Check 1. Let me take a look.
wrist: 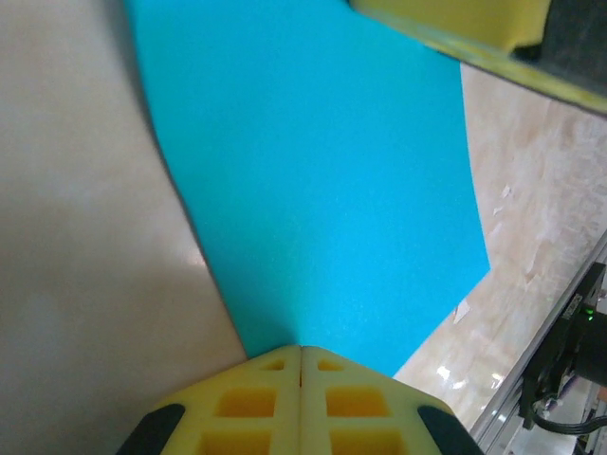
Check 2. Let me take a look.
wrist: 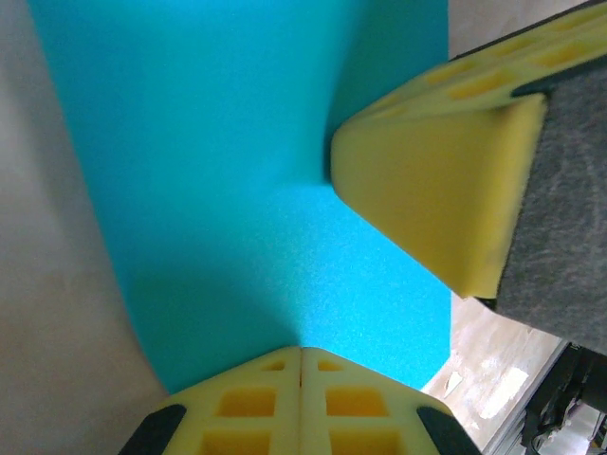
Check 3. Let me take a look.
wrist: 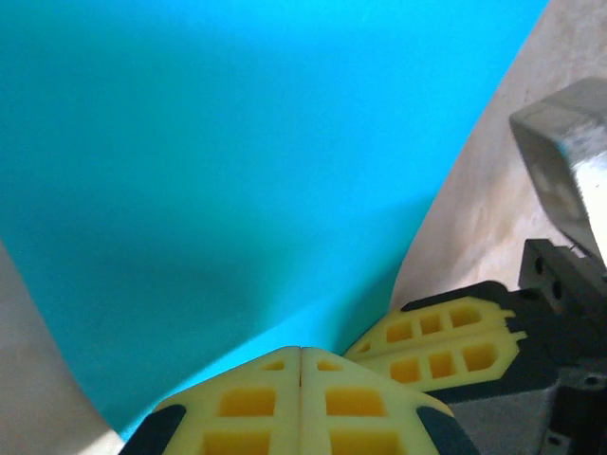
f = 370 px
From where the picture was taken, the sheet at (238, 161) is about 9.2 centimeters away.
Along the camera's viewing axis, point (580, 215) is 8.9 centimeters out.
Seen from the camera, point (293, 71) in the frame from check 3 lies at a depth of 9.9 centimeters.
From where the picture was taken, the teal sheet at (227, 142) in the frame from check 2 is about 6.5 centimeters away.
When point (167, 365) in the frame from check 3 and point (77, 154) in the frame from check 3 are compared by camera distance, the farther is point (167, 365) in the frame from check 3.
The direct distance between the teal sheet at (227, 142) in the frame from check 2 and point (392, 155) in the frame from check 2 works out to 2.9 centimeters.
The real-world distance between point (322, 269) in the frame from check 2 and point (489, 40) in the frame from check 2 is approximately 8.6 centimeters.
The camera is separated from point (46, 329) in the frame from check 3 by 7.3 centimeters.
